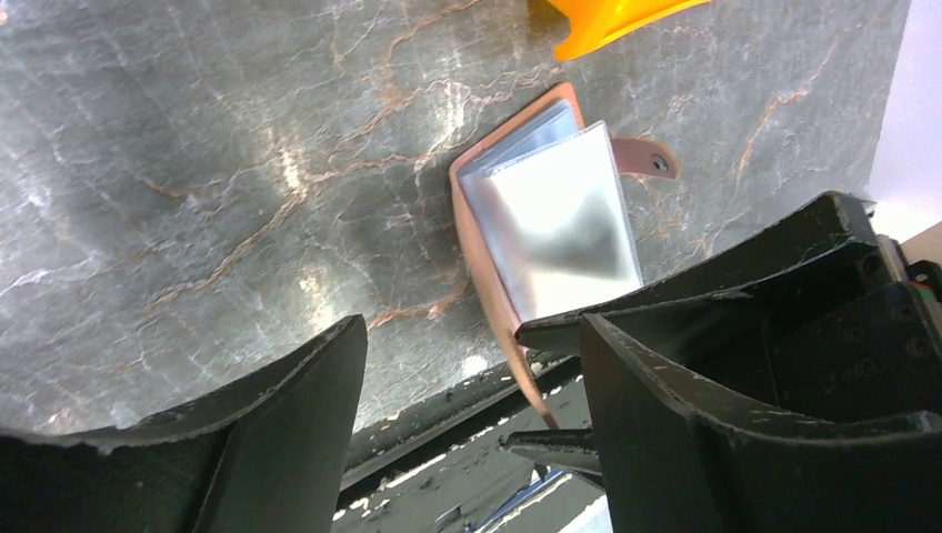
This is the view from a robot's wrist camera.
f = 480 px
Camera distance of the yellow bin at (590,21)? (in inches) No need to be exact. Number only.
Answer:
7
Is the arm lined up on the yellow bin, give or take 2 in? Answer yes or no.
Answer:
no
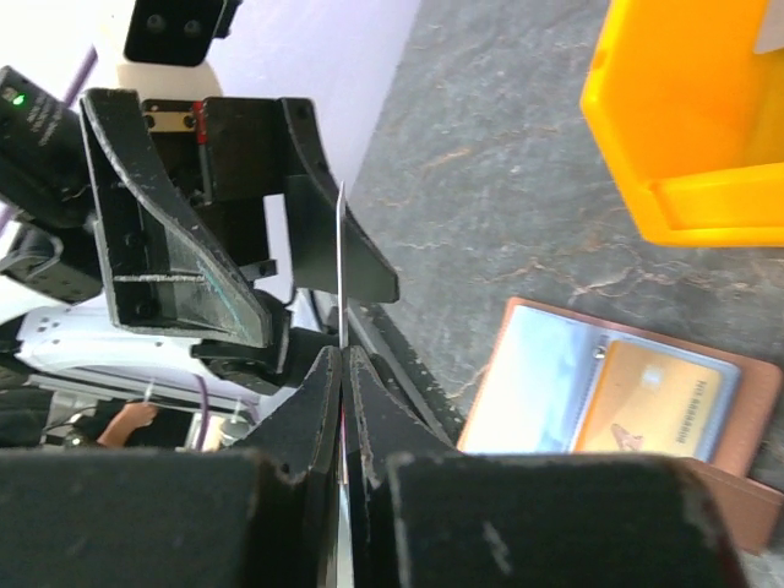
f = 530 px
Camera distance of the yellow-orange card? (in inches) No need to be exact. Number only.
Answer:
8
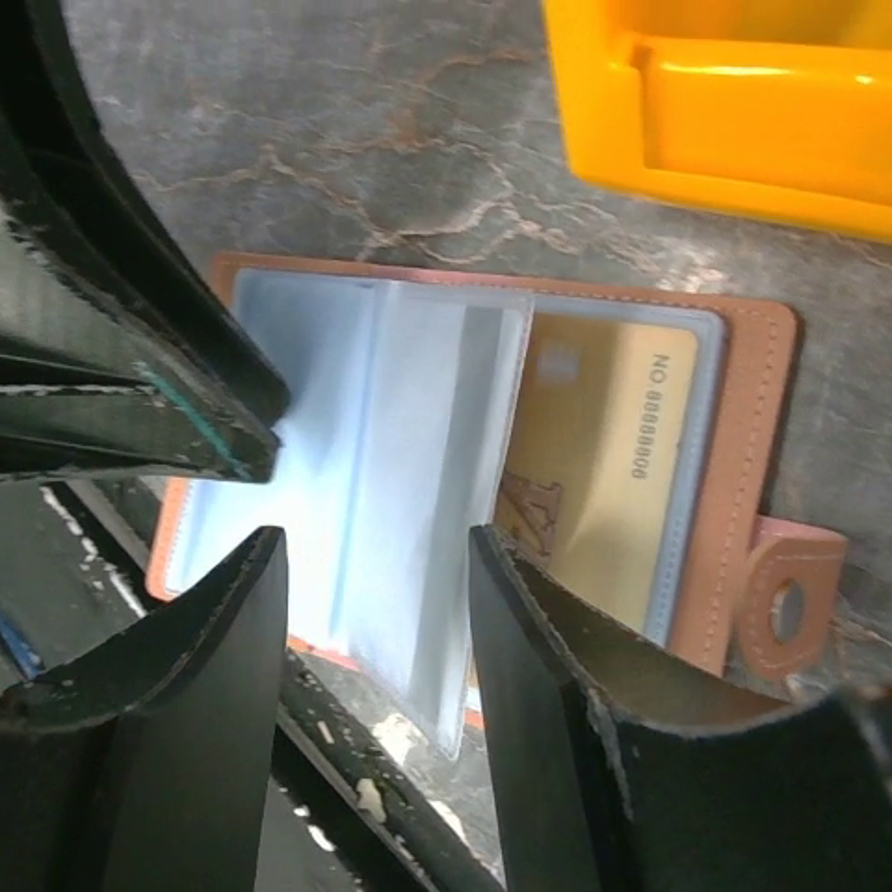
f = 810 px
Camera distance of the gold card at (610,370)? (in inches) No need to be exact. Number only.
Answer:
6
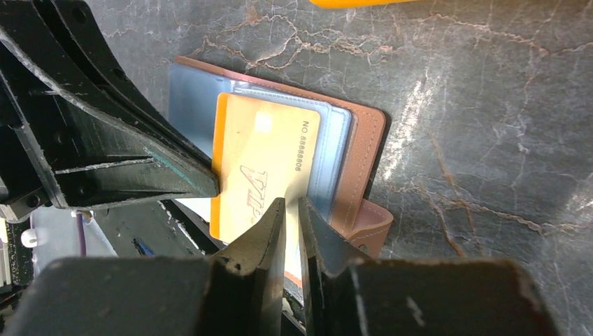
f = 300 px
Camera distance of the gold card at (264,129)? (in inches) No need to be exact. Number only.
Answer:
6
